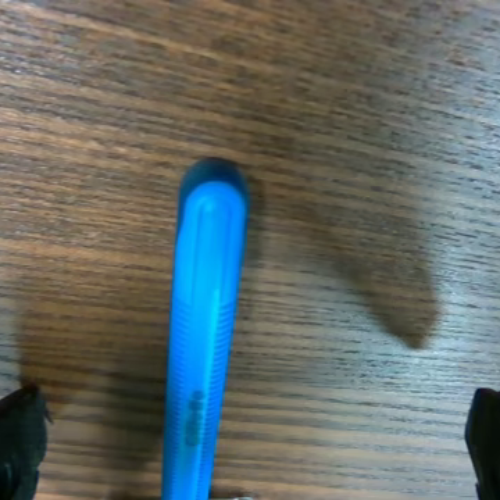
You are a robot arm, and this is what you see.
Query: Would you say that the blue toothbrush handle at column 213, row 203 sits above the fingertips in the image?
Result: Yes.
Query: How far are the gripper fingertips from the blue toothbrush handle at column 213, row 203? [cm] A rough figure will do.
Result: 5 cm.
